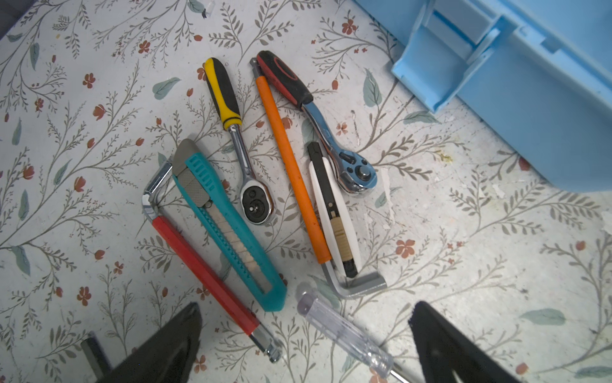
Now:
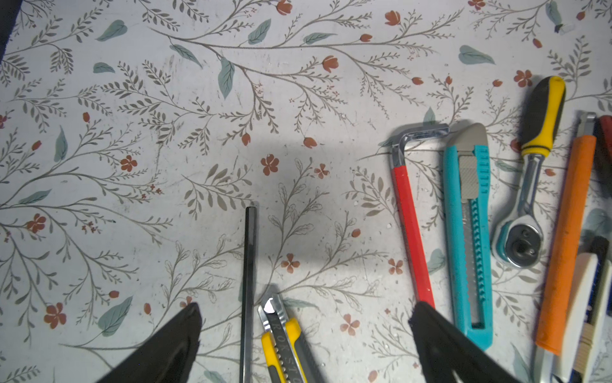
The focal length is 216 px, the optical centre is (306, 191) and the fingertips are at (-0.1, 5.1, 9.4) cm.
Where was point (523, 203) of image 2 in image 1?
[244, 169]
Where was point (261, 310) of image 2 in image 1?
out of view
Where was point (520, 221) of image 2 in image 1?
[244, 188]
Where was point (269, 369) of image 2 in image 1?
out of view
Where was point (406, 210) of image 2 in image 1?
[176, 248]
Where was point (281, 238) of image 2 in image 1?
[121, 343]
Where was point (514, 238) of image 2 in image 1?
[248, 204]
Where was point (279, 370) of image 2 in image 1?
out of view
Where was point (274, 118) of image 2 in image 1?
[68, 259]
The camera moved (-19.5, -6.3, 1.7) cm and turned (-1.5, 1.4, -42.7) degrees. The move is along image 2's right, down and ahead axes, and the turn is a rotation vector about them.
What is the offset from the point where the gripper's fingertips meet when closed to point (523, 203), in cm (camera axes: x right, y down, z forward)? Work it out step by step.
Same point in image 1: (244, 169)
Lens distortion: small
With the camera's turn undone = (244, 169) rotated by (1.5, -1.4, 42.7) degrees = (272, 125)
Disparity in x = 272 - 523 = -251 px
Pixels from centre = 272 - 306 = -34 px
Depth = (focal length × move right - pixels from centre × move ahead) / disparity = (216 × (-19.5) - (-34) × 1.7) / (-251) = (-4212 - (-57.8)) / (-251) = -4154.2 / (-251) = 16.6 cm
Right of the camera ≈ 16.8 cm
Down from the camera ≈ 0.8 cm
From the fingertips = (right, down, depth) - fingertips = (16.8, 0.8, 16.6) - (-0.1, 5.1, 9.4) = (16.9, -4.3, 7.2) cm
Between the fingers? no
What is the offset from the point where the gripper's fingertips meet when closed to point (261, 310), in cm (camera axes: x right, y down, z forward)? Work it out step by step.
Same point in image 1: out of view, so can't triangulate
Depth by eye ≈ 16.3 cm
Right of the camera ≈ -3.4 cm
Down from the camera ≈ 8.4 cm
From the fingertips = (right, down, depth) - fingertips = (-3.4, 8.4, 16.3) - (-0.1, 5.1, 9.4) = (-3.3, 3.3, 6.9) cm
Between the fingers? no
